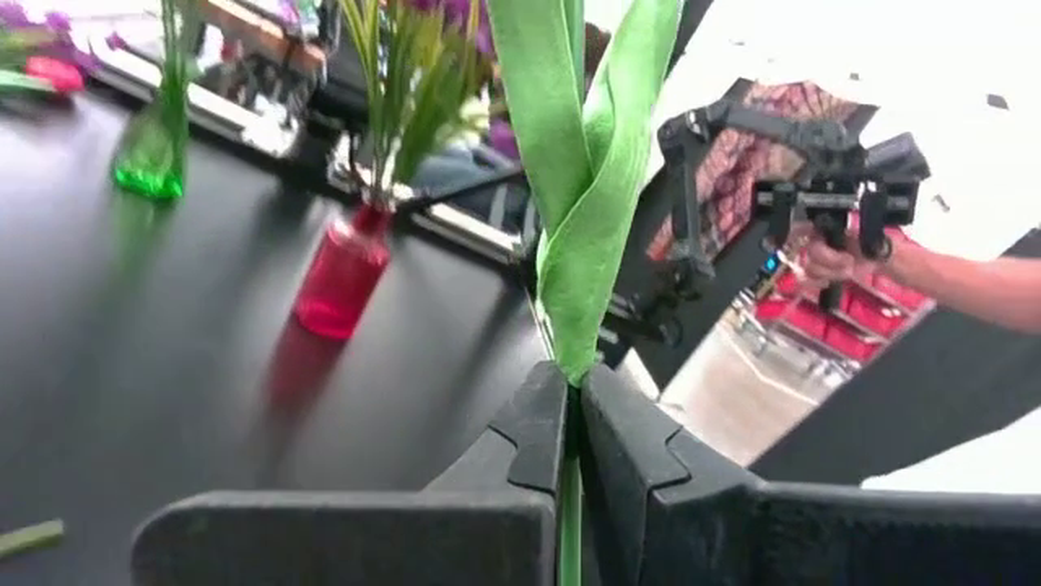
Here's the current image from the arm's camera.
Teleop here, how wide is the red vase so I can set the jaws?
55 mm.
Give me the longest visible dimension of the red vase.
123 mm.
